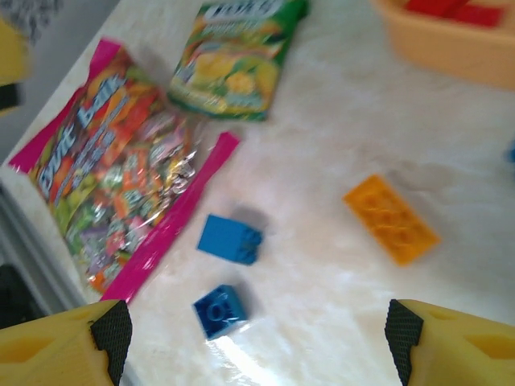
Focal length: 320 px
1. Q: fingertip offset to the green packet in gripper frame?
Looks like 0.8 in to the left, 2.3 in up and 10.7 in forward.
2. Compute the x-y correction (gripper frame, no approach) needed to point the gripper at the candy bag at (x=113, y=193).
Aligning the claw with the candy bag at (x=113, y=193) in the tool frame takes 5.5 in to the left and 2.3 in down.
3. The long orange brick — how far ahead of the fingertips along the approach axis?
Something like 4.8 in.
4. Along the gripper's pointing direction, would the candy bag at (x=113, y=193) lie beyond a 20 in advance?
No
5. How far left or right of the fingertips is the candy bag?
From here, 5.5 in to the left.
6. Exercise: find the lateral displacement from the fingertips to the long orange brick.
3.7 in to the right or so.
